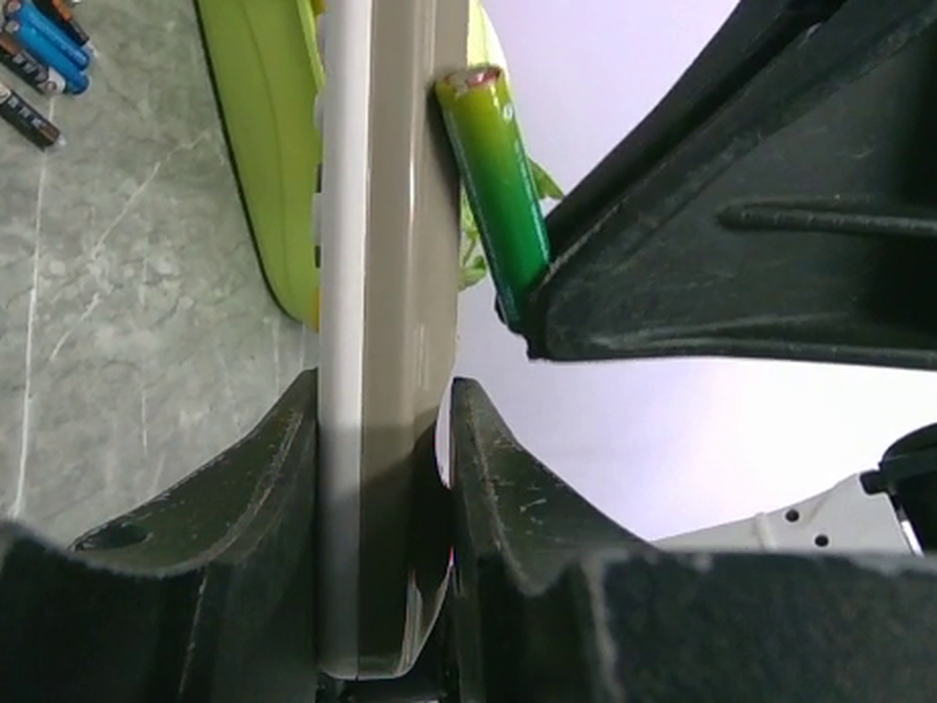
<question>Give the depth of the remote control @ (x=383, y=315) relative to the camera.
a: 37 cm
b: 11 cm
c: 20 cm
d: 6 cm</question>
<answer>b</answer>
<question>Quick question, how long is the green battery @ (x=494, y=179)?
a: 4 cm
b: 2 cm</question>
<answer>a</answer>
